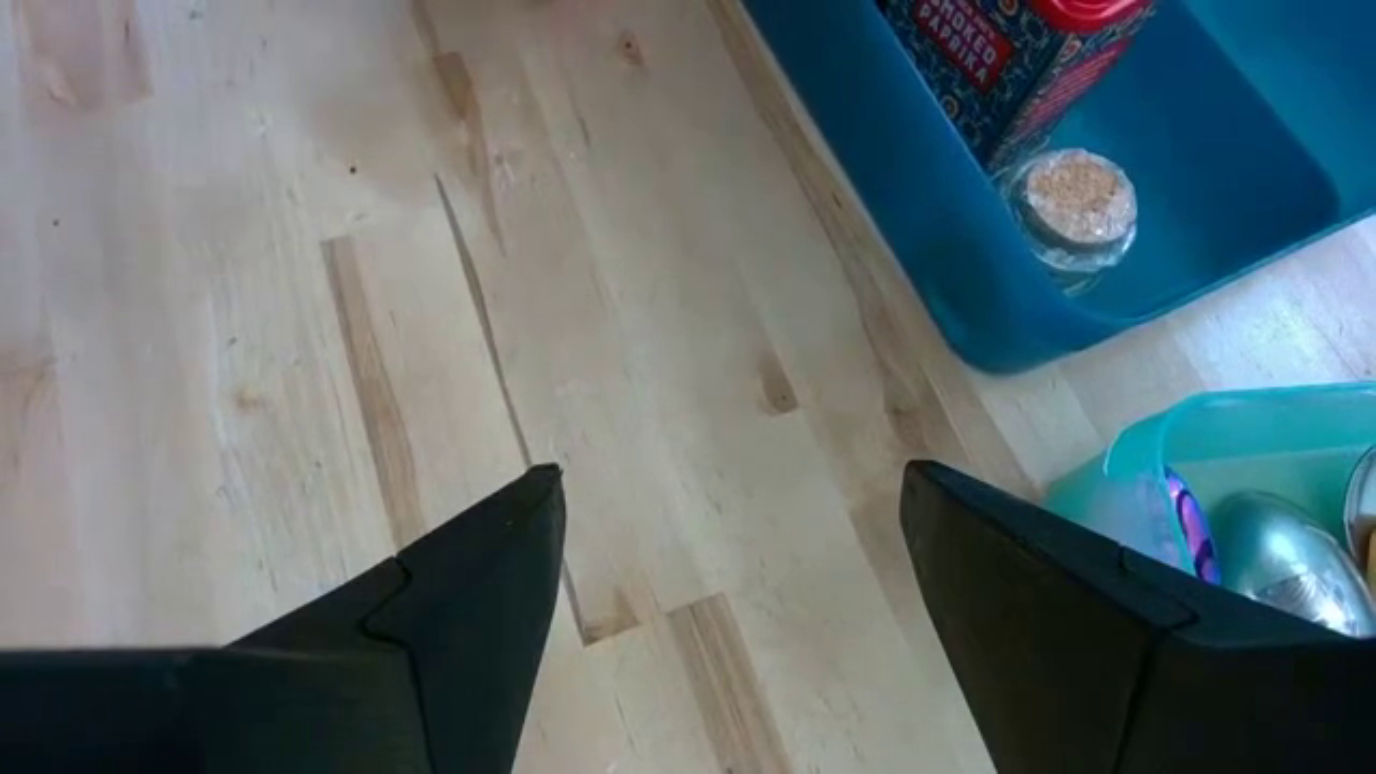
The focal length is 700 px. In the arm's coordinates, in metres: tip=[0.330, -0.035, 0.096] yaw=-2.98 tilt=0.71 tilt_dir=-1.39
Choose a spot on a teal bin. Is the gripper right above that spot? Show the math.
Teal bin: pixel (1278, 441)
Where the gripper would land: (725, 568)
Gap right in the image ~ 0.171 m
Gap up in the image ~ 0.037 m
Image right, in the arm's axes = (cos(yaw), sin(yaw)) = (cos(-2.98), sin(-2.98)) = (-0.987, -0.161)
Image up, in the arm's axes = (-sin(yaw), cos(yaw)) = (0.161, -0.987)
Move = gap right * image right + gap up * image up = 0.171 * (-0.987, -0.161) + 0.037 * (0.161, -0.987) = (-0.163, -0.064) m
Target = tip + move = (0.330, -0.035) + (-0.163, -0.064) = (0.167, -0.099) m
Distance to move = sqrt((-0.163)**2 + (-0.064)**2) = 0.175 m
Lined up (within 0.02 m)? 0.175 >= 0.02, so no
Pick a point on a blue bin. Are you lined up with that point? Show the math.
Blue bin: pixel (1230, 110)
Where the gripper would land: (725, 568)
Gap right in the image ~ 0.198 m
Gap up in the image ~ 0.172 m
Image right, in the arm's axes = (cos(yaw), sin(yaw)) = (cos(-2.98), sin(-2.98)) = (-0.987, -0.161)
Image up, in the arm's axes = (-sin(yaw), cos(yaw)) = (0.161, -0.987)
Move = gap right * image right + gap up * image up = 0.198 * (-0.987, -0.161) + 0.172 * (0.161, -0.987) = (-0.168, -0.202) m
Target = tip + move = (0.330, -0.035) + (-0.168, -0.202) = (0.162, -0.237) m
Distance to move = sqrt((-0.168)**2 + (-0.202)**2) = 0.263 m
Lined up (within 0.02 m)? 0.263 >= 0.02, so no
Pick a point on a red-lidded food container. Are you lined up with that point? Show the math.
Red-lidded food container: pixel (1011, 54)
Where the gripper would land: (725, 568)
Gap right in the image ~ 0.082 m
Gap up in the image ~ 0.139 m
Image right, in the arm's axes = (cos(yaw), sin(yaw)) = (cos(-2.98), sin(-2.98)) = (-0.987, -0.161)
Image up, in the arm's axes = (-sin(yaw), cos(yaw)) = (0.161, -0.987)
Move = gap right * image right + gap up * image up = 0.082 * (-0.987, -0.161) + 0.139 * (0.161, -0.987) = (-0.059, -0.150) m
Target = tip + move = (0.330, -0.035) + (-0.059, -0.150) = (0.271, -0.185) m
Distance to move = sqrt((-0.059)**2 + (-0.150)**2) = 0.161 m
Lined up (within 0.02 m)? 0.161 >= 0.02, so no
